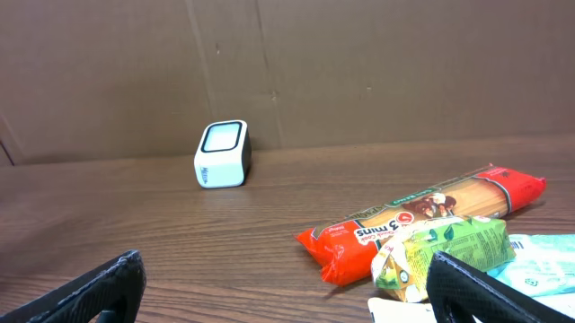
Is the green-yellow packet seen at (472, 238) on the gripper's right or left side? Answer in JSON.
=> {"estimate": "right"}
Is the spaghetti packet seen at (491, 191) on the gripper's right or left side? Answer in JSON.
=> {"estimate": "right"}
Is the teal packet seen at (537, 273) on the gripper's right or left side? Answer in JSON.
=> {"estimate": "right"}
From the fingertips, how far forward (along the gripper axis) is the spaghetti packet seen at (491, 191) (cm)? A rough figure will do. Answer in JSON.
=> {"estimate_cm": 23}
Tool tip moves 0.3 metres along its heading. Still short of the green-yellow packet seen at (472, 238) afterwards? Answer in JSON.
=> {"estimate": false}
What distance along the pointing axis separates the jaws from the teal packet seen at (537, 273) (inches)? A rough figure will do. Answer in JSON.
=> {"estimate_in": 5}
